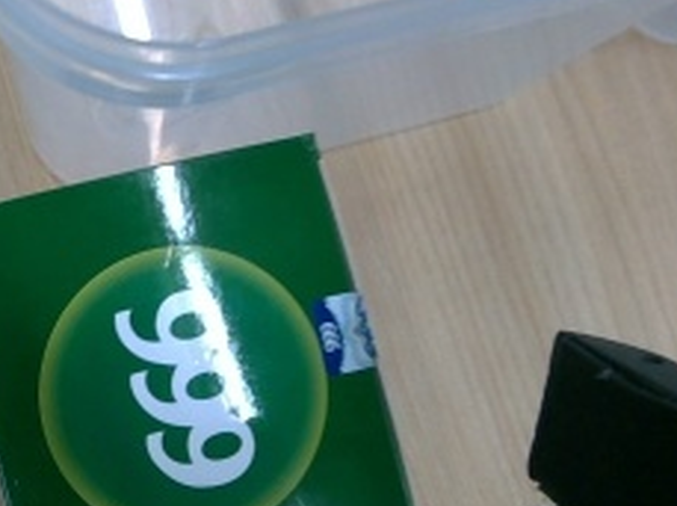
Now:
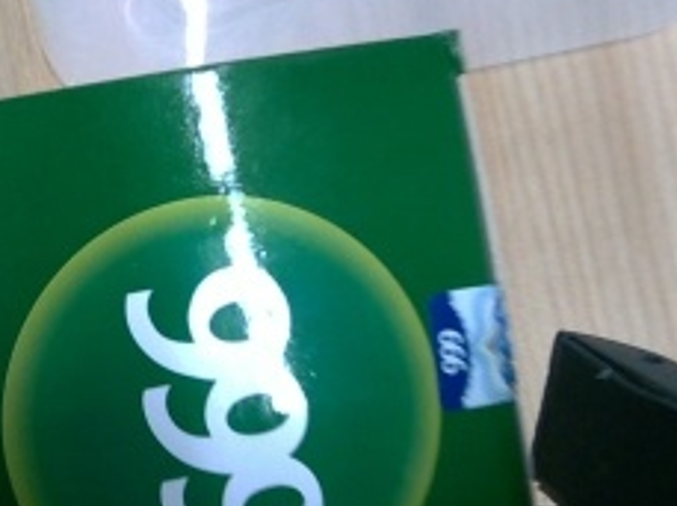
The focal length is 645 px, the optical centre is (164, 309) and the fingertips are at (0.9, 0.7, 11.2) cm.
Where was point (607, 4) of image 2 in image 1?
[457, 88]
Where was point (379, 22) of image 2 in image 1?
[289, 116]
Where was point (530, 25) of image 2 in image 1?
[402, 106]
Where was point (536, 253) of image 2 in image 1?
[426, 274]
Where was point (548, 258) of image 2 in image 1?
[435, 278]
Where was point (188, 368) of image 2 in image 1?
[158, 358]
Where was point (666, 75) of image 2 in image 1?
[507, 135]
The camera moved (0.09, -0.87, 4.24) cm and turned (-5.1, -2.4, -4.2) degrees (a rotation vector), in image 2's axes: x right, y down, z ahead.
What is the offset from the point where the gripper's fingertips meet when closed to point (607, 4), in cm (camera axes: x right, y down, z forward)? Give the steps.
In image 1: (457, 88)
Lens distortion: small
With the camera's turn undone = (457, 88) rotated by (5.1, 2.4, 4.2) degrees = (520, 41)
Parallax in x = 520 - 607 = -87 px
Pixels from centre = 520 - 164 = 356 px
Depth = (focal length * move right - pixels from centre * move ahead) / parallax = (645 * 0.09 - 356 * 4.24) / (-87) = (58.05 - 1509.44) / (-87) = -1451.39 / (-87) = 16.7 cm
Right of the camera ≈ 11.6 cm
Down from the camera ≈ -8.0 cm
Offset = (right, down, depth) - fingertips = (11.6, -8.0, 16.7) - (0.9, 0.7, 11.2) = (10.7, -8.7, 5.5) cm
Would closing now pinch that exact spot? no
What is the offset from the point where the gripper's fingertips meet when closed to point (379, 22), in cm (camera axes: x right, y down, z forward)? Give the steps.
In image 1: (289, 116)
Lens distortion: small
With the camera's turn undone = (289, 116) rotated by (5.1, 2.4, 4.2) degrees = (338, 61)
Parallax in x = 338 - 379 = -41 px
Pixels from centre = 338 - 164 = 174 px
Depth = (focal length * move right - pixels from centre * move ahead) / parallax = (645 * 0.09 - 174 * 4.24) / (-41) = (58.05 - 737.76) / (-41) = -679.71 / (-41) = 16.6 cm
Right of the camera = (x - centre x) * depth / focal length = (379 - 164) * 16.6 / 645 = 5.5 cm
Down from the camera = (y - centre y) * depth / focal length = (22 - 309) * 16.6 / 645 = -7.4 cm
Offset = (right, down, depth) - fingertips = (5.5, -7.4, 16.6) - (0.9, 0.7, 11.2) = (4.6, -8.1, 5.4) cm
Would closing now pinch that exact spot? no
